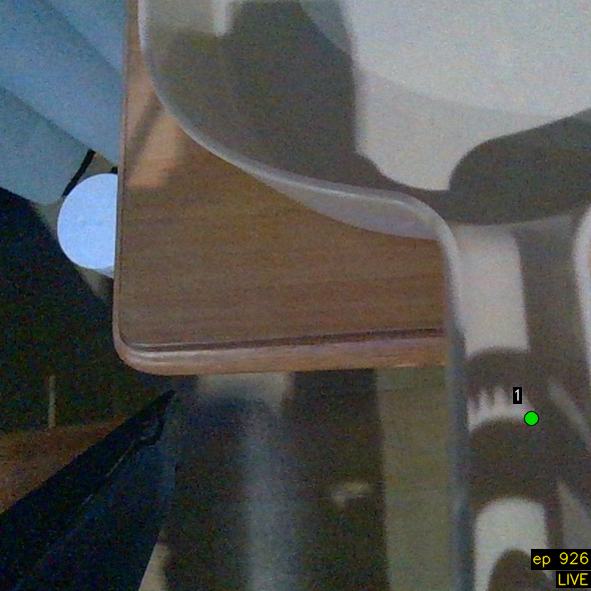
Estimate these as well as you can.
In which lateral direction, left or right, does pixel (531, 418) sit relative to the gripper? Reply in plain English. Pretty sure it's right.
